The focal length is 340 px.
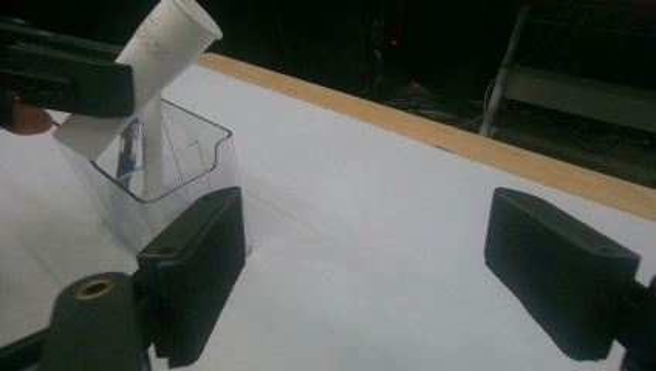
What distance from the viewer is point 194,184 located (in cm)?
18.4

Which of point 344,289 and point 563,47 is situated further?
point 563,47

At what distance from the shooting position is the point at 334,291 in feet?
0.750

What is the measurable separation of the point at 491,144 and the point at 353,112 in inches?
7.49

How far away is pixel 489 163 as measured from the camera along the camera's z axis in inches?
15.19

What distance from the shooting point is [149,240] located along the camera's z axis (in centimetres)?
19.1

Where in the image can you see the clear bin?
(197, 166)

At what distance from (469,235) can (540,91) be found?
1529mm

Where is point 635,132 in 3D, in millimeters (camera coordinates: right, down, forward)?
(1567, -277, 1696)

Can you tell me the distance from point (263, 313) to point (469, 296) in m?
0.138

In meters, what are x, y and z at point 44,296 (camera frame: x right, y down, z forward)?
(-0.188, 0.073, 0.221)

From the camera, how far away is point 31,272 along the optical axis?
0.774 ft

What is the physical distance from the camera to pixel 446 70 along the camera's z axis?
1.869m

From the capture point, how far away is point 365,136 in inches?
15.65

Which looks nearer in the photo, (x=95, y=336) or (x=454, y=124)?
(x=95, y=336)

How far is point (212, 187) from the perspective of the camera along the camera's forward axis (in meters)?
0.195

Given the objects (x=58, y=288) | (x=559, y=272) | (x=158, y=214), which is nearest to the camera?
(x=559, y=272)

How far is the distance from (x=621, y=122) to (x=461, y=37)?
793mm
